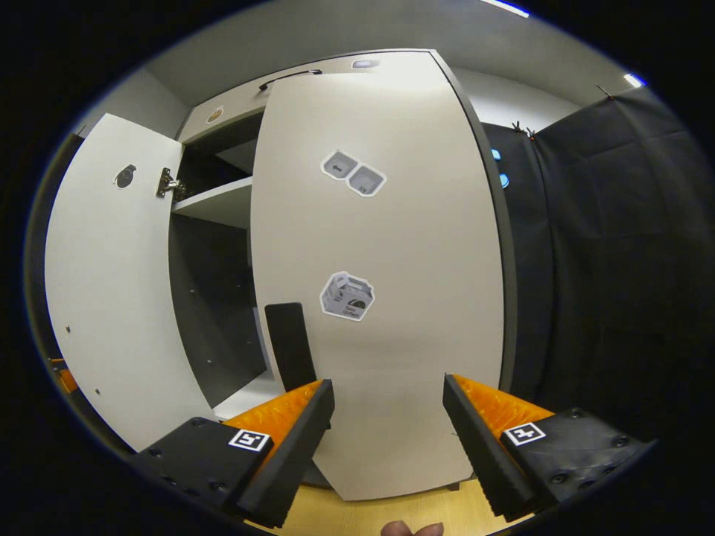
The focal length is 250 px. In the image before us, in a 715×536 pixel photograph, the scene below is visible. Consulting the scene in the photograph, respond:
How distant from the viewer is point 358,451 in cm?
23.8

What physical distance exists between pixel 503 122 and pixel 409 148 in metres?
1.275

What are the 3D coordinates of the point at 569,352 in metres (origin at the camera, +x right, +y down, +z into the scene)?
(0.926, 0.425, 0.682)

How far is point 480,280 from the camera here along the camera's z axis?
0.752 feet

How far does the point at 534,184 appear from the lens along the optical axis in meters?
0.856

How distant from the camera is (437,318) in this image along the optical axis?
0.762ft

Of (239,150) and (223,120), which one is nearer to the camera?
(223,120)

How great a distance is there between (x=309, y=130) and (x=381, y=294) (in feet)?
0.773

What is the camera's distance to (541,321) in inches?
32.63

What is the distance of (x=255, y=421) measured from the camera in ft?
0.272

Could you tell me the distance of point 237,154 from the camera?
442 millimetres

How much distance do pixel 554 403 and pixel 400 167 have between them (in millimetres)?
1339

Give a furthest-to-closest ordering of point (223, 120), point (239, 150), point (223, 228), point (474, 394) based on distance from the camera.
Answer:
point (223, 228) > point (239, 150) > point (223, 120) > point (474, 394)

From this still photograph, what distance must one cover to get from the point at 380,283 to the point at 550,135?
1288 mm

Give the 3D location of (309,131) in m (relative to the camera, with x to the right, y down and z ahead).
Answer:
(-0.063, -0.188, 0.243)

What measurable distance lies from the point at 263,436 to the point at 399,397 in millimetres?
210

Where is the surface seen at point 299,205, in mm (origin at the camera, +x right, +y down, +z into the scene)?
(-62, -76, 242)

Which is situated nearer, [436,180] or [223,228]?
[436,180]

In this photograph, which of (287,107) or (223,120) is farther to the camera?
(223,120)

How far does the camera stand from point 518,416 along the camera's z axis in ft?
0.220

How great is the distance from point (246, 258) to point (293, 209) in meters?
0.439

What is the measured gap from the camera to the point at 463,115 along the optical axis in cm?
23.2

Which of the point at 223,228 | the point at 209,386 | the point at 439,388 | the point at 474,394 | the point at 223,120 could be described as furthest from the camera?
the point at 223,228
